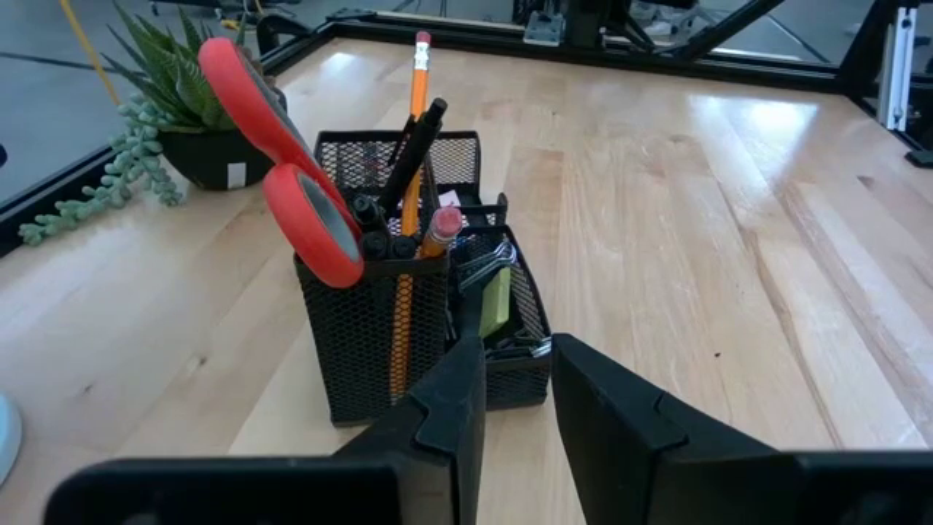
Query: the 3d offset from hand to the orange pencil @ (x=423, y=41) in hand frame
Result: left 3.5 cm, up 8.2 cm, forward 16.7 cm
